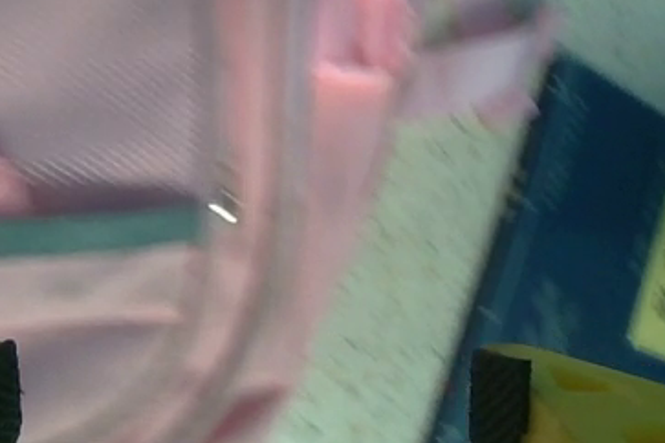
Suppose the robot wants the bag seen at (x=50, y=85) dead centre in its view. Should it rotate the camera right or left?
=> left
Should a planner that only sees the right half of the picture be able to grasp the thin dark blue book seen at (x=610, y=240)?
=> yes
